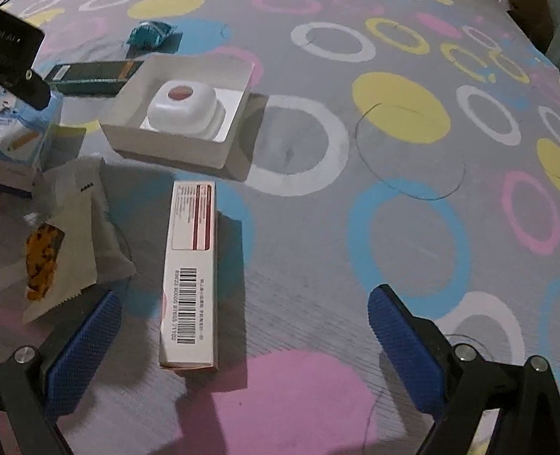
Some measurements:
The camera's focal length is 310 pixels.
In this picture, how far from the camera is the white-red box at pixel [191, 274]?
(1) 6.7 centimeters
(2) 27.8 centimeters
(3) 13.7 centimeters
(3) 13.7 centimeters

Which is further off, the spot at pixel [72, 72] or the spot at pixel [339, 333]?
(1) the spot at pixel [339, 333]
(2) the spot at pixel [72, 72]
(2) the spot at pixel [72, 72]

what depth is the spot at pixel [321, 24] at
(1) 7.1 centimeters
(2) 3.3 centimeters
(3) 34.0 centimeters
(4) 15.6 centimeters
(3) 34.0 centimeters

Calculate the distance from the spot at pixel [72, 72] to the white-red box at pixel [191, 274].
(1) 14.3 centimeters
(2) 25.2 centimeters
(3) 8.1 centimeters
(2) 25.2 centimeters

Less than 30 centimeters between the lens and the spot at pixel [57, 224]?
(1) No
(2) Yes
(2) Yes

